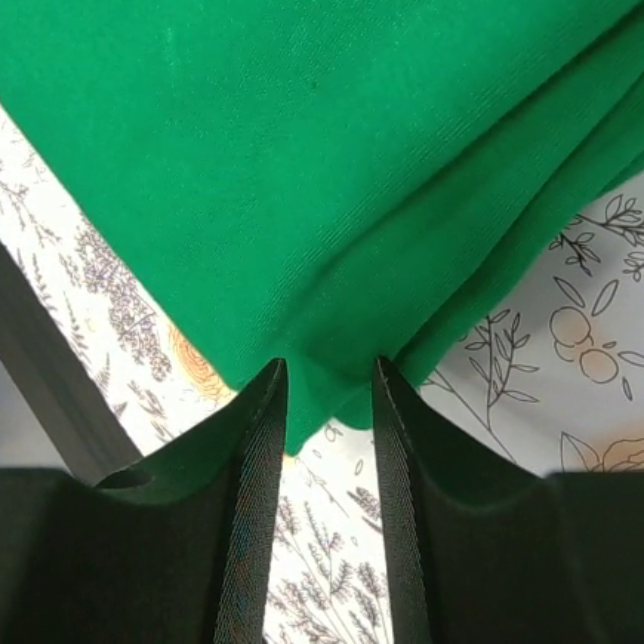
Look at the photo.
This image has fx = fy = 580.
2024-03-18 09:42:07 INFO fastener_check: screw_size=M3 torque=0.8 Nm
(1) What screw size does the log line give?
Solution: M3
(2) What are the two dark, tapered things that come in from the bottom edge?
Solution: They are the fingers of the gripper that the camera is mounted on.
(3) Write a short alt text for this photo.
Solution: A green cloth lies on a white surface printed with plants, just ahead of two dark gripper fingers.
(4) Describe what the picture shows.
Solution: A robot gripper's two dark fingers point at the corner of a folded green cloth, which rests on a white surface decorated with line drawings of plants, with a dark strip along the left.
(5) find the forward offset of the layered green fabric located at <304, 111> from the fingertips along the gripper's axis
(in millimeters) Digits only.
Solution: 33
